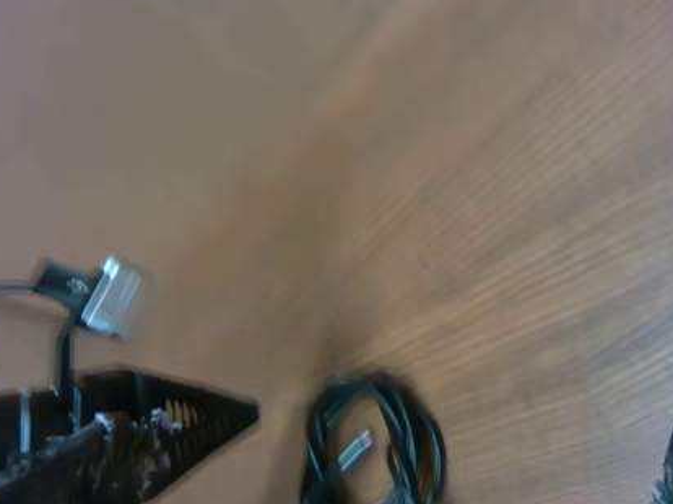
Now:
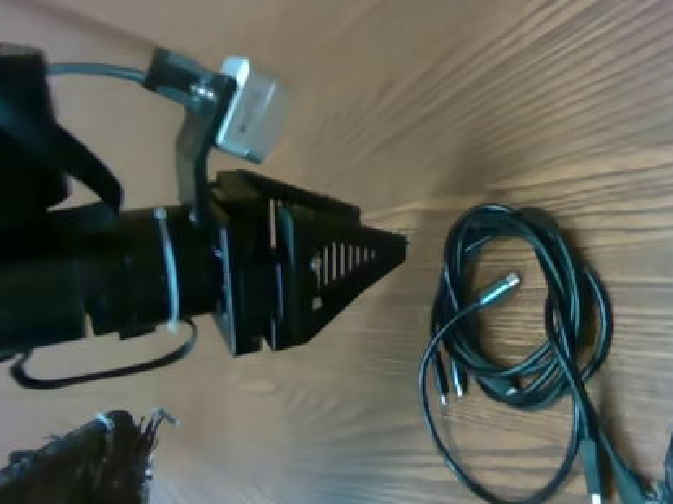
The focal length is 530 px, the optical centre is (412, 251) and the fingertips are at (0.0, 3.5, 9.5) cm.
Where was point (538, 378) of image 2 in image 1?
out of view
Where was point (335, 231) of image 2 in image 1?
[186, 391]
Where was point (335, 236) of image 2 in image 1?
[186, 395]
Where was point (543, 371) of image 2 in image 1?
out of view
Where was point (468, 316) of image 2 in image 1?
[333, 484]
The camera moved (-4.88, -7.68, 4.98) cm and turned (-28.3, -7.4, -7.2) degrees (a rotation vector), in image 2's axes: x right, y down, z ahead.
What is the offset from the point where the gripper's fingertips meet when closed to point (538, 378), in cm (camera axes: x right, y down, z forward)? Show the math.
Same point in image 1: out of view, so can't triangulate
Depth ≈ 29.9 cm
Right of the camera = (x - centre x) · depth / focal length = (538 - 412) · 29.9 / 530 = 7.1 cm
Down from the camera = (y - centre y) · depth / focal length = (378 - 251) · 29.9 / 530 = 7.2 cm
From the fingertips = (right, down, depth) - fingertips = (7.1, 7.2, 29.9) - (0.0, 3.5, 9.5) = (7.1, 3.7, 20.4) cm
Between the fingers? no
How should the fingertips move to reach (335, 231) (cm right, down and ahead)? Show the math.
Same point in image 1: (186, 391)
Lens distortion: small
Without the rotation = (186, 391) rotated by (28.3, 7.4, 7.2) degrees = (264, 99)
Disparity in y = 99 - 231 = -132 px
Pixels from centre = 99 - 251 = -152 px
Depth = (focal length · move down - pixels from centre · move ahead) / disparity = (530 · (-7.68) - (-152) · 4.98) / (-132) = (-4070.4 - (-756.96)) / (-132) = -3313.44 / (-132) = 25.1 cm
Right of the camera = (x - centre x) · depth / focal length = (335 - 412) · 25.1 / 530 = -3.6 cm
Down from the camera = (y - centre y) · depth / focal length = (231 - 251) · 25.1 / 530 = -0.9 cm
From the fingertips = (right, down, depth) - fingertips = (-3.6, -0.9, 25.1) - (0.0, 3.5, 9.5) = (-3.6, -4.4, 15.6) cm
Between the fingers? no
